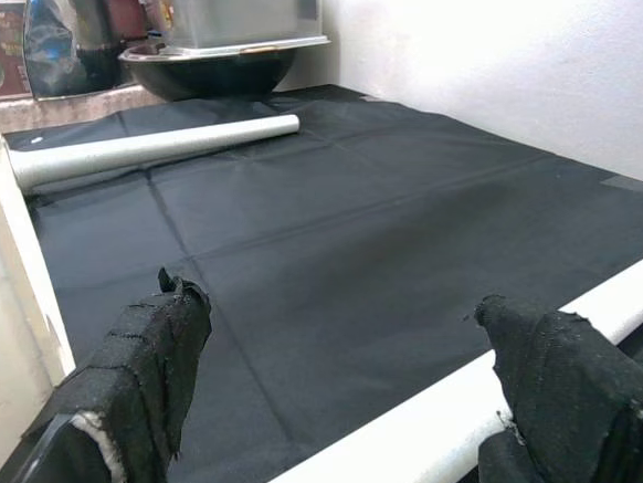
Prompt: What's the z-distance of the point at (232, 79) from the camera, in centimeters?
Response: 83 centimeters

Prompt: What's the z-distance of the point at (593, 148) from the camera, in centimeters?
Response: 53 centimeters

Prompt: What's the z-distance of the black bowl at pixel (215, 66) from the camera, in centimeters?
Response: 81 centimeters

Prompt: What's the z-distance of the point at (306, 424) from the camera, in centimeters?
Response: 21 centimeters

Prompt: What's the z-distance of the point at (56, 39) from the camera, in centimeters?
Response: 96 centimeters

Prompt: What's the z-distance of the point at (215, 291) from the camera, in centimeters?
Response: 32 centimeters

